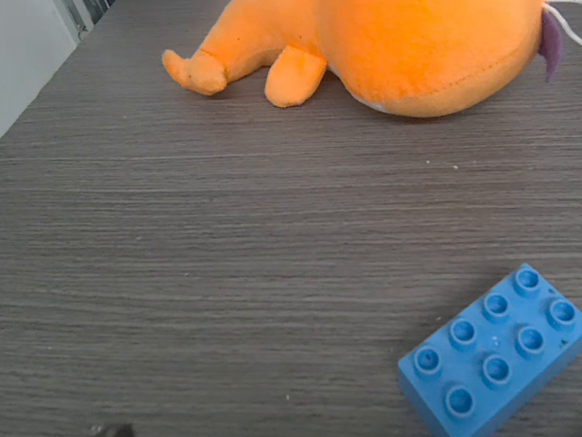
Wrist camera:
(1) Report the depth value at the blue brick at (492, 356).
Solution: roughly 16.0 cm
